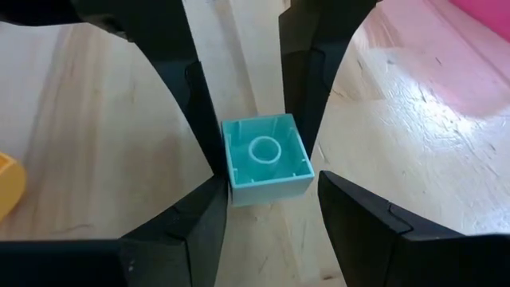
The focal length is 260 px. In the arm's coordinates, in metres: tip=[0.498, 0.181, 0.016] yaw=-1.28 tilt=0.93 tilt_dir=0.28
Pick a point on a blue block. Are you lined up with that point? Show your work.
Blue block: pixel (272, 174)
Spot straight below the gripper: (278, 187)
Offset right in the picture ≈ -0.004 m
Offset up in the picture ≈ 0.002 m
Picture right, in the arm's axes = (cos(yaw), sin(yaw)) = (cos(-1.28), sin(-1.28)) = (0.287, -0.958)
Picture up, in the arm's axes = (-sin(yaw), cos(yaw)) = (0.958, 0.287)
Move = offset right × picture right + offset up × picture up = -0.004 × (0.287, -0.958) + 0.002 × (0.958, 0.287) = (0.001, 0.004) m
New position = tip + move = (0.498, 0.181) + (0.001, 0.004) = (0.499, 0.185) m
Length of the move = √(0.001² + 0.004²) = 0.004 m
Lined up (within 0.02 m)? 0.004 < 0.02, so yes
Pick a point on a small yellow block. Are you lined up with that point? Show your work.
Small yellow block: pixel (13, 174)
Spot straight below the gripper: (278, 187)
Offset right in the picture ≈ -0.110 m
Offset up in the picture ≈ 0.003 m
Picture right, in the arm's axes = (cos(yaw), sin(yaw)) = (cos(-1.28), sin(-1.28)) = (0.287, -0.958)
Picture up, in the arm's axes = (-sin(yaw), cos(yaw)) = (0.958, 0.287)
Move = offset right × picture right + offset up × picture up = -0.110 × (0.287, -0.958) + 0.003 × (0.958, 0.287) = (-0.029, 0.106) m
New position = tip + move = (0.498, 0.181) + (-0.029, 0.106) = (0.469, 0.287) m
Length of the move = √((-0.029)² + 0.106²) = 0.110 m
Lined up (within 0.02 m)? 0.110 ≥ 0.02, so no
